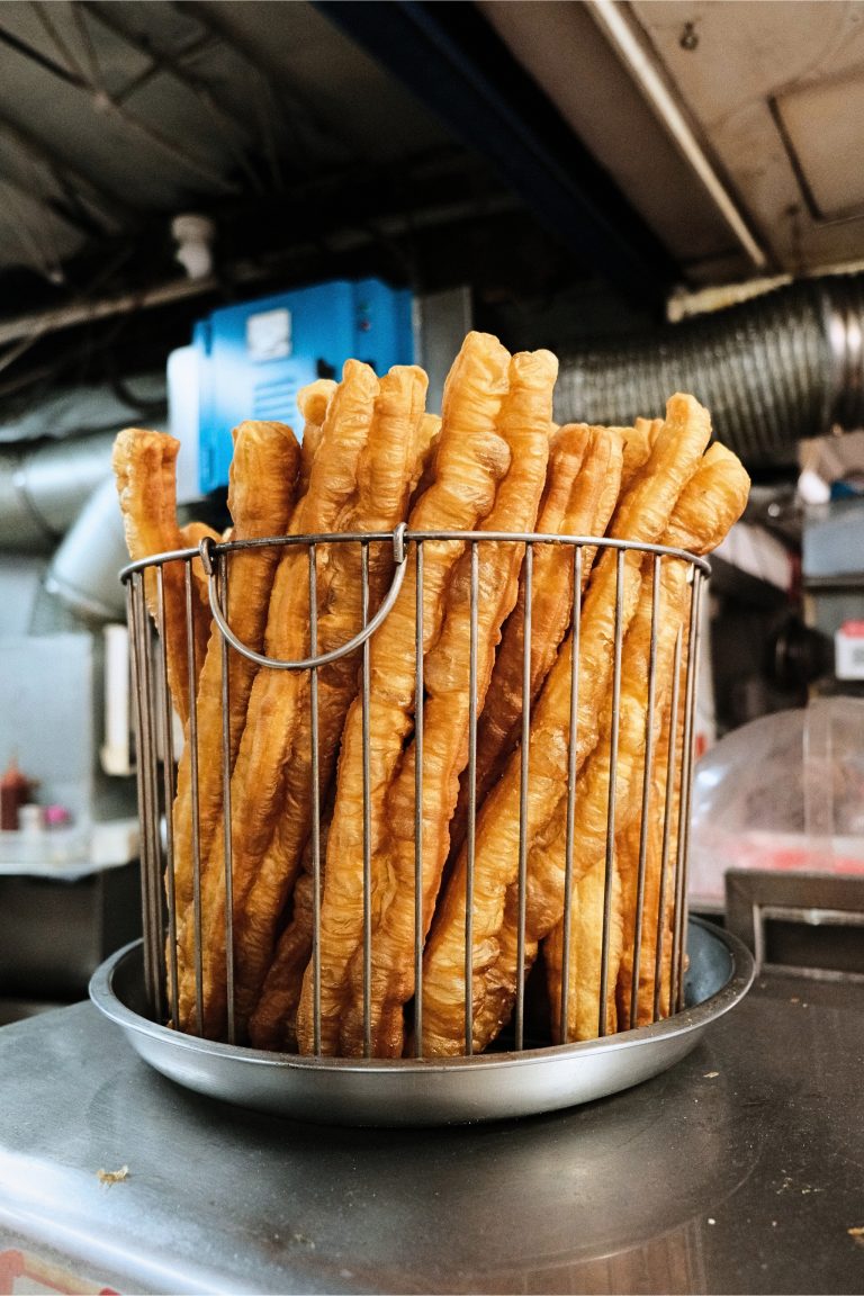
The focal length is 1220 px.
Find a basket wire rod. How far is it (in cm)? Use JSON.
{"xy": [419, 801], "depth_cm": 50.9}
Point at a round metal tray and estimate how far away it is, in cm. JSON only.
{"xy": [431, 1079], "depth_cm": 48.7}
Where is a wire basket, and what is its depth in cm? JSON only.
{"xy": [621, 744], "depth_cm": 55.4}
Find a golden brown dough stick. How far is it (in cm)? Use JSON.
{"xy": [395, 665], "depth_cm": 53.0}
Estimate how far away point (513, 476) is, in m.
0.55
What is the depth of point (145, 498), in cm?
60.2
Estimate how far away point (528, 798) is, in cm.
53.5
